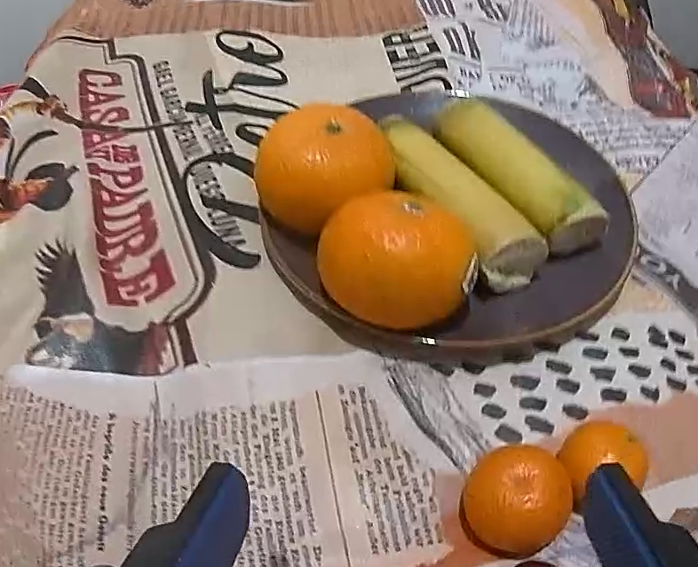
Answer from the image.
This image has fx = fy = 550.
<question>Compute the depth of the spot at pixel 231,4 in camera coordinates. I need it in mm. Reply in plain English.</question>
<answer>The camera is separated from the spot at pixel 231,4 by 446 mm.</answer>
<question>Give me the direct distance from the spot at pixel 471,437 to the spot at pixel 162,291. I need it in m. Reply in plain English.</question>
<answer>The segment joining the spot at pixel 471,437 and the spot at pixel 162,291 has a length of 0.156 m.</answer>
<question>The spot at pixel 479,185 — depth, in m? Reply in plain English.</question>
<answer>From where the picture was taken, the spot at pixel 479,185 is about 0.247 m away.</answer>
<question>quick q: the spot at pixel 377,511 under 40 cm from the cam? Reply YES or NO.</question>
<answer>YES</answer>
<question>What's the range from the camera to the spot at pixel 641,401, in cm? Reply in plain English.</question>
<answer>Relative to the camera, the spot at pixel 641,401 sits at a depth of 20.4 cm.</answer>
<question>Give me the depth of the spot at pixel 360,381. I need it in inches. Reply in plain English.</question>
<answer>The spot at pixel 360,381 has a depth from the camera of 8.5 in.</answer>
